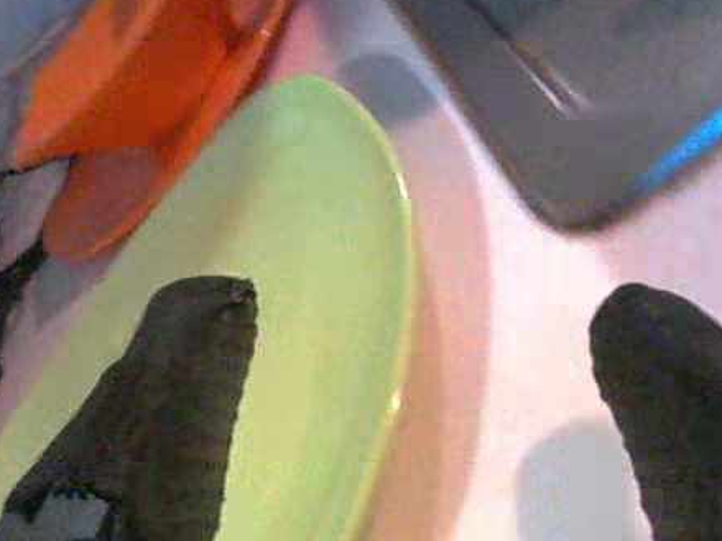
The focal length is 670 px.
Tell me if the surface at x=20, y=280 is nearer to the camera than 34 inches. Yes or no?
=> yes
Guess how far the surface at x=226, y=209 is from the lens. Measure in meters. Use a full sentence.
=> The camera is separated from the surface at x=226, y=209 by 0.270 meters.
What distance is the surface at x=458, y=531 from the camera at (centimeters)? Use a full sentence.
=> Along the camera's viewing axis, the surface at x=458, y=531 is 13.9 centimeters out.
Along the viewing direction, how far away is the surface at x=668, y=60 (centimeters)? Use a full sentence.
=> The surface at x=668, y=60 appears at a camera distance of 15.5 centimeters.
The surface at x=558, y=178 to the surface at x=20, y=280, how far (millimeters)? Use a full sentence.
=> The surface at x=558, y=178 and the surface at x=20, y=280 sit about 409 millimeters from each other.
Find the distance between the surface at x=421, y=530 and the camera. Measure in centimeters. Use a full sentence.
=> The distance between the lens and the surface at x=421, y=530 is 14.5 centimeters.
